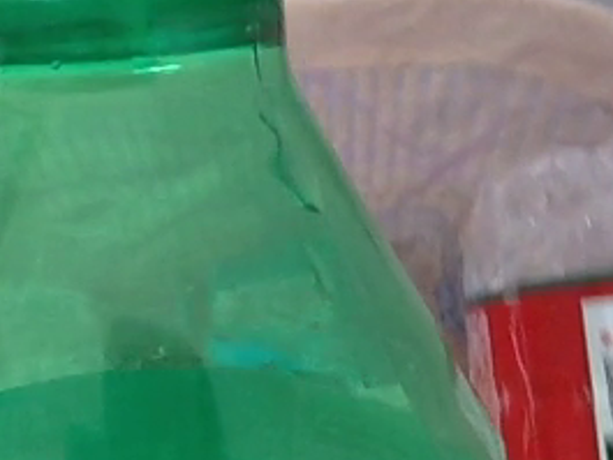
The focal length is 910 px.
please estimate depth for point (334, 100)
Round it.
about 23 centimetres
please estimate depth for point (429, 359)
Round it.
about 8 centimetres
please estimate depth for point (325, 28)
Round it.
about 21 centimetres
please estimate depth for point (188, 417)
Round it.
about 6 centimetres
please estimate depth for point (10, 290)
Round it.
about 6 centimetres
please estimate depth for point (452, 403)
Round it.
about 8 centimetres
